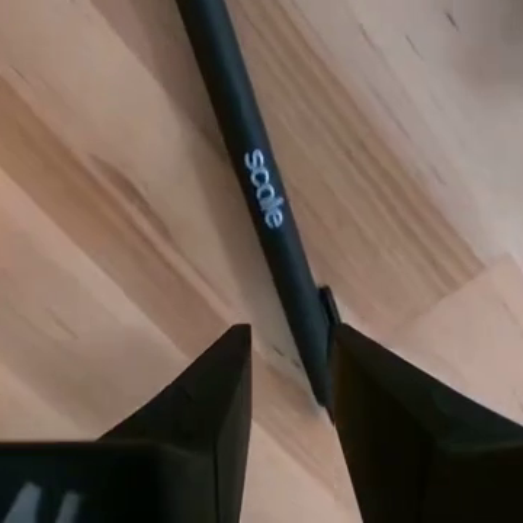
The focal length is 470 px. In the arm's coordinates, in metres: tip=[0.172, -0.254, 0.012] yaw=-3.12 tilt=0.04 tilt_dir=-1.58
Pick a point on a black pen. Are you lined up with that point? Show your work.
Black pen: at (275, 209)
Going straight down, the gripper lands at: (289, 305)
Error right in the image ≈ -0.004 m
Error up in the image ≈ 0.027 m
Image right, in the arm's axes = (cos(yaw), sin(yaw)) = (cos(-3.12), sin(-3.12)) = (-1.000, -0.022)
Image up, in the arm's axes = (-sin(yaw), cos(yaw)) = (0.022, -1.000)
Move = error right × image right + error up × image up = -0.004 × (-1.000, -0.022) + 0.027 × (0.022, -1.000) = (0.005, -0.027) m
New position = tip + move = (0.172, -0.254) + (0.005, -0.027) = (0.177, -0.281) m
Distance to move = √(0.005² + (-0.027)²) = 0.027 m
Lined up (within 0.02 m)? 0.027 ≥ 0.02, so no
